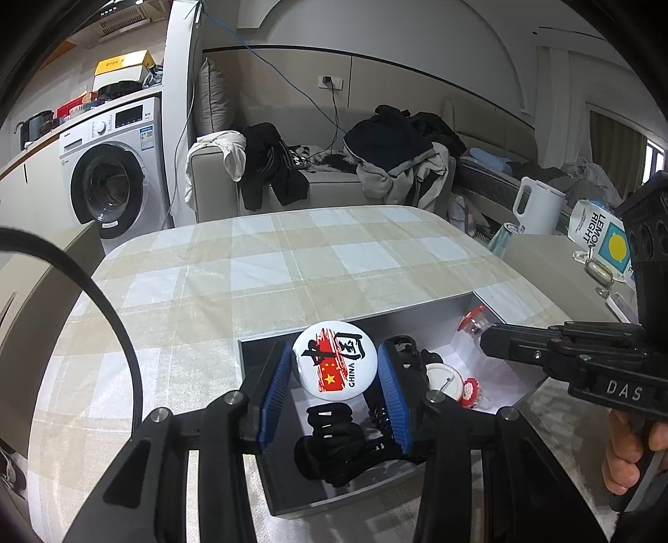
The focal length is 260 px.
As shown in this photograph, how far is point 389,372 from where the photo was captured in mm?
97

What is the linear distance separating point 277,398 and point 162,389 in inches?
5.89

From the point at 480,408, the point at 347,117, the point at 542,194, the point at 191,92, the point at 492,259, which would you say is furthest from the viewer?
the point at 347,117

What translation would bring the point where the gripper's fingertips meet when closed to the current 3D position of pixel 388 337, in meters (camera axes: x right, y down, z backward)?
(0.040, 0.003, -0.050)

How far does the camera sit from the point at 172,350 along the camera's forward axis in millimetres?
199

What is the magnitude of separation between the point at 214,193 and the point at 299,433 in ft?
3.259

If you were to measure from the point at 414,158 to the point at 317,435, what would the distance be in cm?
129.5

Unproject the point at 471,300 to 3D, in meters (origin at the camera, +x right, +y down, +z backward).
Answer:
(0.116, 0.013, -0.193)

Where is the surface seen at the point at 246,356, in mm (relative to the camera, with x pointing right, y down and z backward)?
(-51, 42, -140)

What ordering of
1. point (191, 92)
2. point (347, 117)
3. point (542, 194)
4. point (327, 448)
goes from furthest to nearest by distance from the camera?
point (347, 117)
point (191, 92)
point (542, 194)
point (327, 448)

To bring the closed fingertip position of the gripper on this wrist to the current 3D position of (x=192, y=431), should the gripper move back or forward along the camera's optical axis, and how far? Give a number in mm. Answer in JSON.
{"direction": "back", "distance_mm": 67}

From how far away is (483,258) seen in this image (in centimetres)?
38.4

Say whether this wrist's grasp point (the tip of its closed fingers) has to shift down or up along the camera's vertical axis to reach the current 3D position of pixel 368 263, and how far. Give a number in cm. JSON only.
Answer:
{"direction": "up", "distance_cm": 6.4}

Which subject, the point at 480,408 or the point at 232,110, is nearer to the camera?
the point at 480,408

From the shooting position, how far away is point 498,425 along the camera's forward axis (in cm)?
6.0

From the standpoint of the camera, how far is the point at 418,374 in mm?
91

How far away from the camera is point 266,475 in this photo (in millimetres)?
83

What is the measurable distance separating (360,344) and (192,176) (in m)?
1.037

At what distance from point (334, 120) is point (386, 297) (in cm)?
141.7

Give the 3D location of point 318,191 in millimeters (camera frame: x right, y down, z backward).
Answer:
(-66, -405, -1057)

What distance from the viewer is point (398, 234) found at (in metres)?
0.430

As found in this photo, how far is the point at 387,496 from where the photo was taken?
118 mm

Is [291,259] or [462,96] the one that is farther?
[462,96]

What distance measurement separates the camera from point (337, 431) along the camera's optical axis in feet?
0.383

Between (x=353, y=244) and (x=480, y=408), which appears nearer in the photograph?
(x=480, y=408)

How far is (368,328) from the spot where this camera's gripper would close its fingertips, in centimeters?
4.5

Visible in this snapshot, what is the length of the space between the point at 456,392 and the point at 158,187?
1310mm
